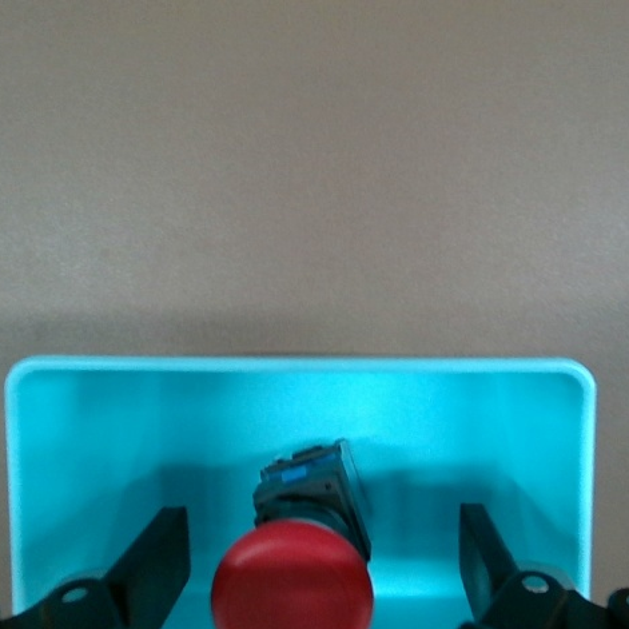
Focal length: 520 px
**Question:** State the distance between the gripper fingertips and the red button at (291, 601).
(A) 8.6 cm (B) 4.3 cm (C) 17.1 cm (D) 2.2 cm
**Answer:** B

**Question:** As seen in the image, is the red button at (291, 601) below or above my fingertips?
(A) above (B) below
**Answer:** B

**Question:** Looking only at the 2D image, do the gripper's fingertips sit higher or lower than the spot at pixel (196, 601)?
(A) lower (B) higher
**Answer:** B

